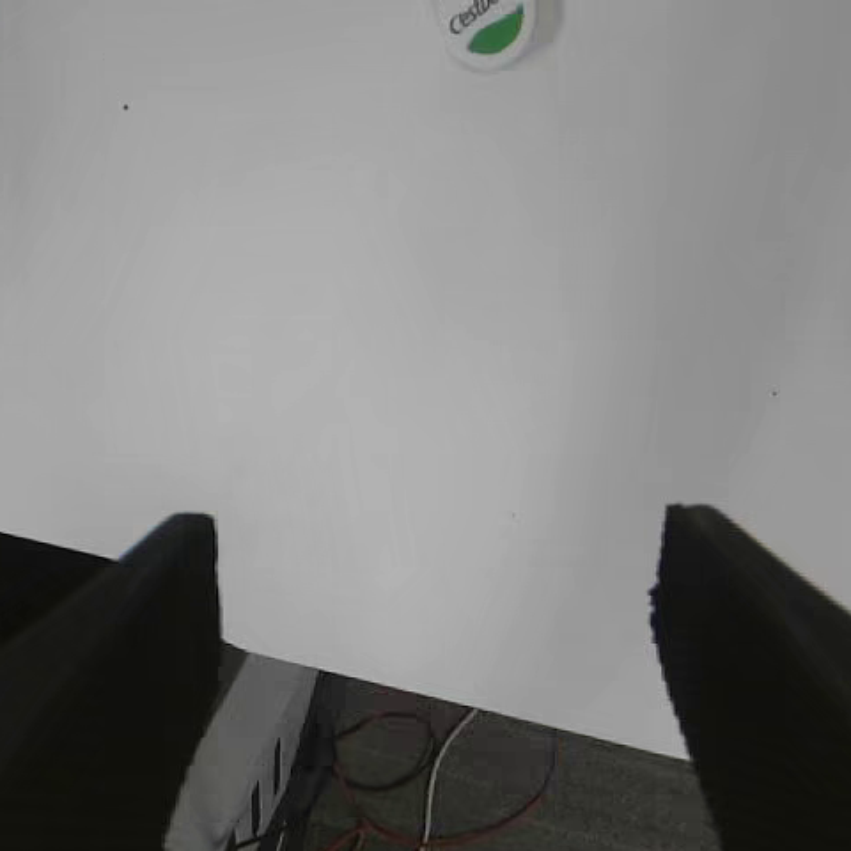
Prompt: How far past the fingertips, in the pointing direction, is the cap located at [493, 27]?
A: 19.0 centimeters
B: 6.7 centimeters
C: 13.4 centimeters
D: 9.5 centimeters
Response: A

Prompt: I need to center on the cap located at [493, 27]. Shift left or right?
A: left
B: right
Response: B

Prompt: Going by the picture from the wrist, should the gripper shift up or shift down to point at the cap located at [493, 27]?
A: down
B: up
Response: B

